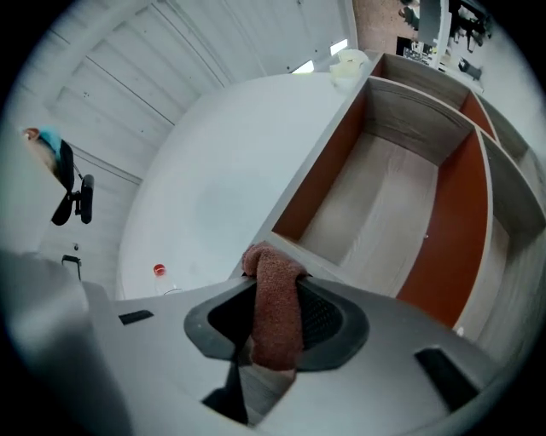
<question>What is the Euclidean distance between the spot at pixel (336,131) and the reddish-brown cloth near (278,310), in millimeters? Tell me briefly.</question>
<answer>About 187 mm apart.</answer>
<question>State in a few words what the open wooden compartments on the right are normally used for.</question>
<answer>Storing or displaying items</answer>
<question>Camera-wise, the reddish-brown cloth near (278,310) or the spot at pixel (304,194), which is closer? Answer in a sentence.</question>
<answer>That's the reddish-brown cloth near (278,310).</answer>
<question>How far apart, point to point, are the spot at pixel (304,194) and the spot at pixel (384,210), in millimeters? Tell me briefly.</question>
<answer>Approximately 177 mm.</answer>
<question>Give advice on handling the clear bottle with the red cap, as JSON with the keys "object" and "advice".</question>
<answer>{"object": "clear bottle", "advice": "Grip it gently around the body and keep it upright so that it doesn't tip or get crushed."}</answer>
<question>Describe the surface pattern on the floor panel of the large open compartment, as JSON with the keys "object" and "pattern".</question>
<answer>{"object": "compartment floor panel", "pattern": "light wood grain"}</answer>
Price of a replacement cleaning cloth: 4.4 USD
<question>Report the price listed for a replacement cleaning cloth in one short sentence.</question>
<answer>A replacement cleaning cloth costs 4.4 USD.</answer>
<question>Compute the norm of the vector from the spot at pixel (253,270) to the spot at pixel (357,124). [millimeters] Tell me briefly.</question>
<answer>Estimated: 291 mm.</answer>
